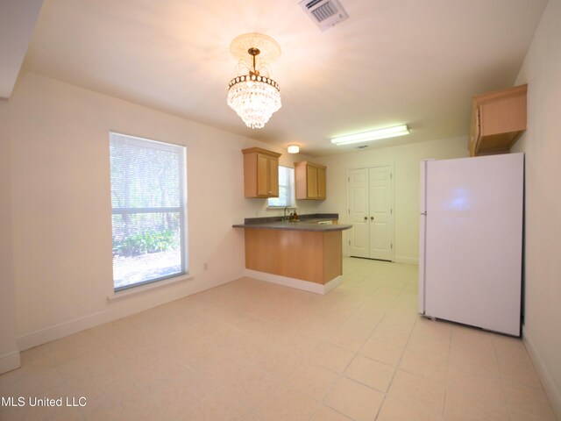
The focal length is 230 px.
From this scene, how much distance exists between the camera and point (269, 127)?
383 centimetres

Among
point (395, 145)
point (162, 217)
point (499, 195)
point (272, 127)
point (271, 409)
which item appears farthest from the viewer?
point (395, 145)

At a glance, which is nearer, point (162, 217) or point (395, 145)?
point (162, 217)

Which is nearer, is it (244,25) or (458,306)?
(244,25)

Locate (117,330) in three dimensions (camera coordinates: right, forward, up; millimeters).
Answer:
(-1729, 2438, -1272)

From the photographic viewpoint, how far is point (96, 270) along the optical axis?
2.54m

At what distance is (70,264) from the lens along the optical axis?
93.4 inches

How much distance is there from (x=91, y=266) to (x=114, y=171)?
1.09m

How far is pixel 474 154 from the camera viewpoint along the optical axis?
310 centimetres

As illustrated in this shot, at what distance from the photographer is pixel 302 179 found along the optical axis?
214 inches

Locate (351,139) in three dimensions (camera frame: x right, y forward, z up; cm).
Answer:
(136, 437, 136)

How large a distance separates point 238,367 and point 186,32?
2.59 metres

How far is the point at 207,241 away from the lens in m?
3.66

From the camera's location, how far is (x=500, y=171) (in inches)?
85.6

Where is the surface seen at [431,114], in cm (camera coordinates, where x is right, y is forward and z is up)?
(218, 330, 138)

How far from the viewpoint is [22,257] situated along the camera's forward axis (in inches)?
82.9

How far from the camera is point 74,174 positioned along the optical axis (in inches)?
94.3

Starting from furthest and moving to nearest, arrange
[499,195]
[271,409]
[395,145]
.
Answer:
[395,145], [499,195], [271,409]

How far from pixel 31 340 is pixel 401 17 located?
13.4 feet

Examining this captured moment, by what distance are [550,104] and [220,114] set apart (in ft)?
10.5

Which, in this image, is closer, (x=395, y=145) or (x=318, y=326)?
(x=318, y=326)

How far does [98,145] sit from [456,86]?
4013 mm

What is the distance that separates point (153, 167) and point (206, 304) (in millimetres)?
1965
